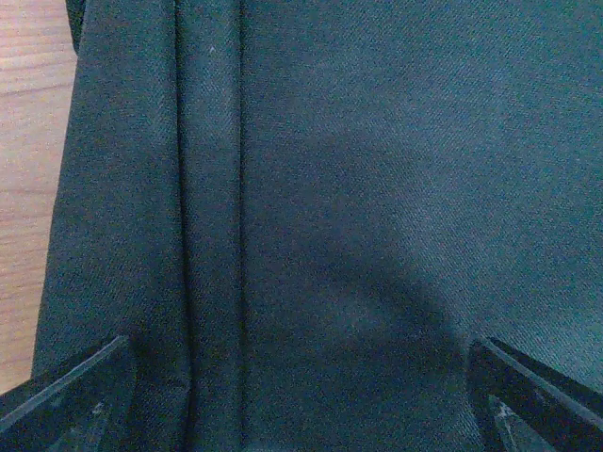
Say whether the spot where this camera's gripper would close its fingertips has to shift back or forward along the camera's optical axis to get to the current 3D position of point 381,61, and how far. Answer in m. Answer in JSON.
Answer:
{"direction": "forward", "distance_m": 0.023}

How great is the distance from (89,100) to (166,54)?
25 mm

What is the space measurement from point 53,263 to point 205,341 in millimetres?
45

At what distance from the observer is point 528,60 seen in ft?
0.404

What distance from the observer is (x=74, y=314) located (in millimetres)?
94

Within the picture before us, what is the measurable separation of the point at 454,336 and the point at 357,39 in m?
0.098

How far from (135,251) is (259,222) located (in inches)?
1.40

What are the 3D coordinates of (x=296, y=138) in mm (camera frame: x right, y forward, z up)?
(0, 113, 27)

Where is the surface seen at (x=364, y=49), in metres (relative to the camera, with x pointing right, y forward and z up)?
(0.021, 0.118, 0.058)

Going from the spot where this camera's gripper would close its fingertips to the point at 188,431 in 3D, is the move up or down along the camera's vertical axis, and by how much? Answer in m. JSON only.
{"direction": "down", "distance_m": 0.022}

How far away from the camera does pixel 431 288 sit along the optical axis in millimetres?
112

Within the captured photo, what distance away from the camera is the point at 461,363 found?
10.9 cm

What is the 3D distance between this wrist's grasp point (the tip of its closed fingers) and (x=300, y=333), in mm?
15

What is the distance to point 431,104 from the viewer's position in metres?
0.116

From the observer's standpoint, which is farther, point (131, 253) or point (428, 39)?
point (428, 39)

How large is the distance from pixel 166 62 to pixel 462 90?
0.092 m

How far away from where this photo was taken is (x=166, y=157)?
104 millimetres

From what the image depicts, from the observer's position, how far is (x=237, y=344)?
10.7cm

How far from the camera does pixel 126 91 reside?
10.4cm

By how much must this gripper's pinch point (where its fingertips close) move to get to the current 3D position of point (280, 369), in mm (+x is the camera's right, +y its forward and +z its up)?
(-6, 14, -8)

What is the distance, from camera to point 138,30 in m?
0.106

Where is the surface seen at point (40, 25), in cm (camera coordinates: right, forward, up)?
(-9.8, 13.9, 7.7)

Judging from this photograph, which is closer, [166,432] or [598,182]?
[166,432]
